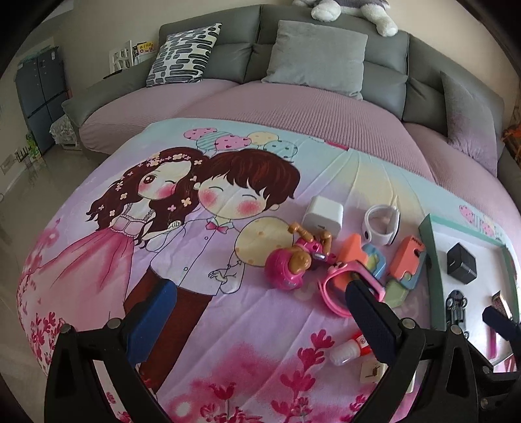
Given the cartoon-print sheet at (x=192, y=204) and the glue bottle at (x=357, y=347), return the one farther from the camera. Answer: The cartoon-print sheet is more distant.
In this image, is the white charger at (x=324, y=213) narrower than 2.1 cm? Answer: Nope.
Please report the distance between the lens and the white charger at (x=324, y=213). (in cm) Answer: Roughly 20.3 cm from the viewpoint.
